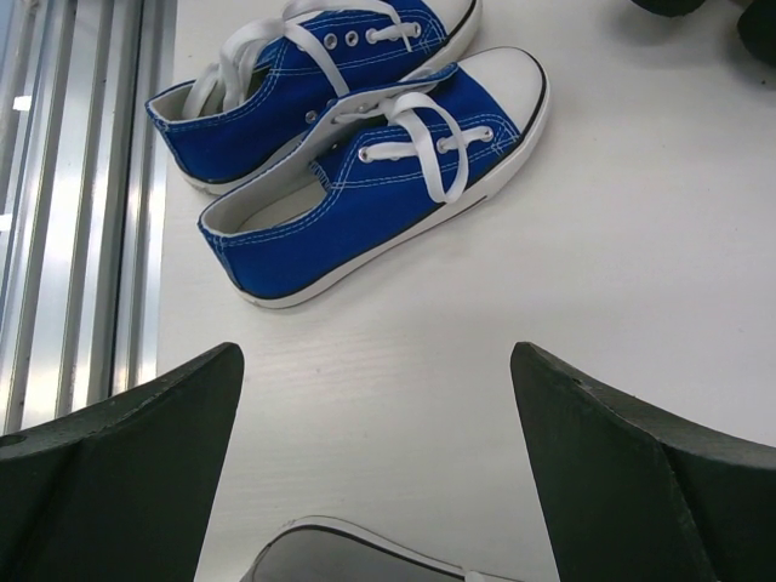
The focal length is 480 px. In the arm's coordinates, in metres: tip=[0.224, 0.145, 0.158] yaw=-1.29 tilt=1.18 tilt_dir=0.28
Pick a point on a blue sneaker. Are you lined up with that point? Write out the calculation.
Blue sneaker: at (443, 144)
Going straight down, the gripper lands at: (375, 401)
Offset right in the picture ≈ 0.039 m
Offset up in the picture ≈ 0.145 m
Picture right, in the arm's axes = (cos(yaw), sin(yaw)) = (cos(-1.29), sin(-1.29)) = (0.277, -0.961)
Picture up, in the arm's axes = (-sin(yaw), cos(yaw)) = (0.961, 0.277)
Move = offset right × picture right + offset up × picture up = 0.039 × (0.277, -0.961) + 0.145 × (0.961, 0.277) = (0.150, 0.003) m
Target = tip + move = (0.224, 0.145) + (0.150, 0.003) = (0.374, 0.148) m
Distance to move = √(0.150² + 0.003²) = 0.150 m
Lined up (within 0.02 m)? 0.150 ≥ 0.02, so no
